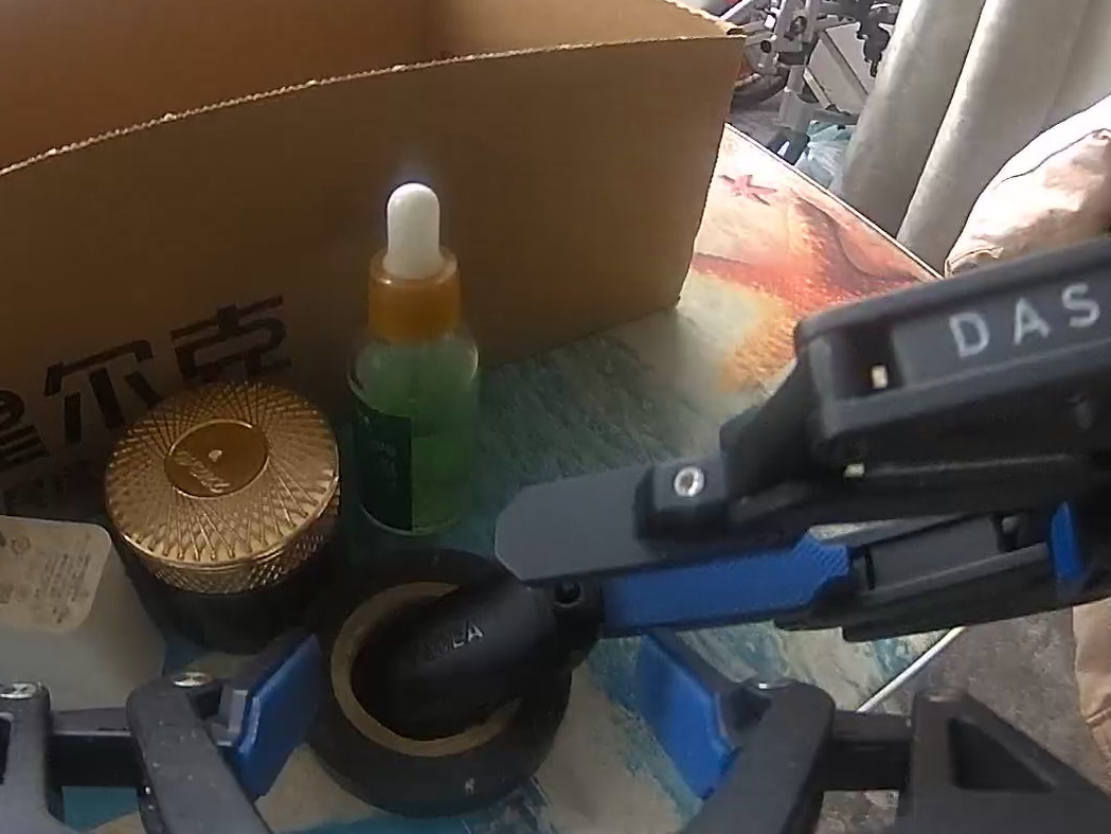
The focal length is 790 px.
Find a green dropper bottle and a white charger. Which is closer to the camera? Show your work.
Green dropper bottle: at (412, 382), depth ≈ 18.4 cm
White charger: at (47, 604), depth ≈ 14.6 cm
Depths: 14.6 < 18.4
Answer: white charger
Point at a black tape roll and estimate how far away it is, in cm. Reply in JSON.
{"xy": [438, 752], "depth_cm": 16.5}
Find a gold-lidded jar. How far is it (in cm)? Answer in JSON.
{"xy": [221, 477], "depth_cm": 17.8}
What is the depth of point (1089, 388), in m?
0.076
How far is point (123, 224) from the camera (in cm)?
15.9
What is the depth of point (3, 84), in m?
0.285
